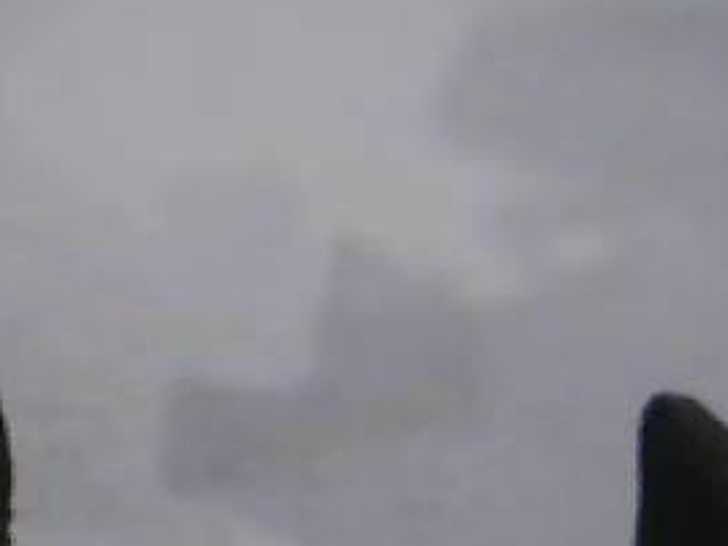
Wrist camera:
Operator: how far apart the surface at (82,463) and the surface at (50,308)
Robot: 3.2 cm
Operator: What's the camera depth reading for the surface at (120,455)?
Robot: 28.1 cm
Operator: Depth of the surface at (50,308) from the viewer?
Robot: 28.6 cm
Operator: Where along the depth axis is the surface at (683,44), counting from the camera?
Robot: 25.2 cm
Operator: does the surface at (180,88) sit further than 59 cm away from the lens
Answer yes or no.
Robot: no
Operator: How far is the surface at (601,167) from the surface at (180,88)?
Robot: 8.6 cm
